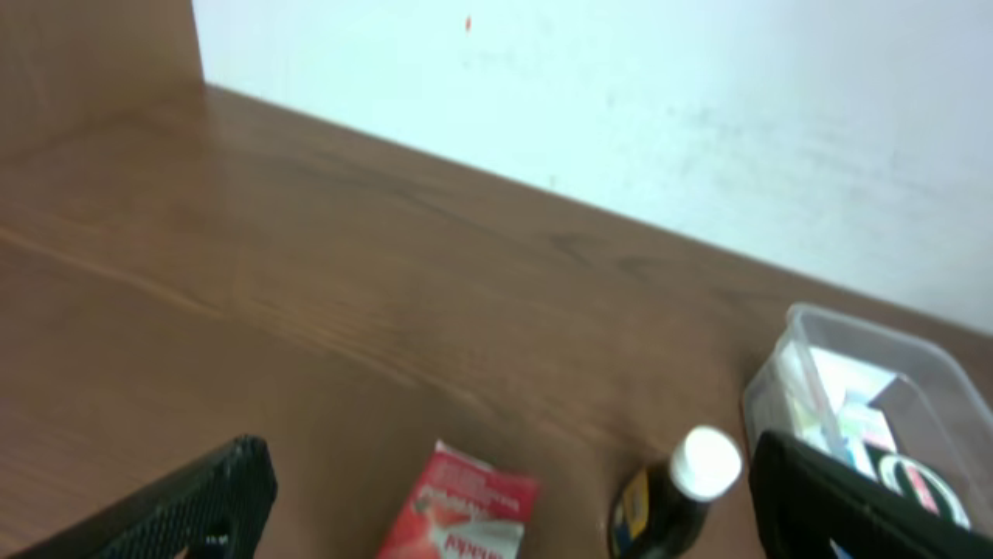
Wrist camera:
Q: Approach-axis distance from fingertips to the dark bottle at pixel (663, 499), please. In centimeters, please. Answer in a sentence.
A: Depth-wise, along the approach, the dark bottle at pixel (663, 499) lies in front of the fingers by 12.2 centimeters.
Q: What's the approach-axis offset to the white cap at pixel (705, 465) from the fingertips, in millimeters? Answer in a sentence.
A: The white cap at pixel (705, 465) lies ahead of the gripper tips, along the gripper axis, by 116 millimeters.
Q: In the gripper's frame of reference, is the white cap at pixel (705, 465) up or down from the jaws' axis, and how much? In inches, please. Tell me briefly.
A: You'd move 4.8 inches down.
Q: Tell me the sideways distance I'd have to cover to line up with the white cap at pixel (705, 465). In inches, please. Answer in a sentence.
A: The lateral offset of the white cap at pixel (705, 465) from the gripper fingertips is 4.1 inches to the right.
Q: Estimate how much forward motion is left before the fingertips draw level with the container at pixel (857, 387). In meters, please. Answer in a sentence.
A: The approach depth from the fingertips to the container at pixel (857, 387) is about 0.263 meters.
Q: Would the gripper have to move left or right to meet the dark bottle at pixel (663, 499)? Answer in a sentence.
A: To bring the tool in line with the dark bottle at pixel (663, 499), nudge it right.
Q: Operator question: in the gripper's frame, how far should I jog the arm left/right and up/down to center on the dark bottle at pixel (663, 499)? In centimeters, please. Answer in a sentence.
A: It's 8.8 centimeters to the right and 15.4 centimeters down in the gripper's frame.
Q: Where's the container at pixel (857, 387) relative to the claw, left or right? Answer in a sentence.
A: The side of the gripper that the container at pixel (857, 387) is on is the right.
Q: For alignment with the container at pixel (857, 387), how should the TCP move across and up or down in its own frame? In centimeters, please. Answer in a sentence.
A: Move the gripper 29.6 centimeters to the right and 19.0 centimeters down.
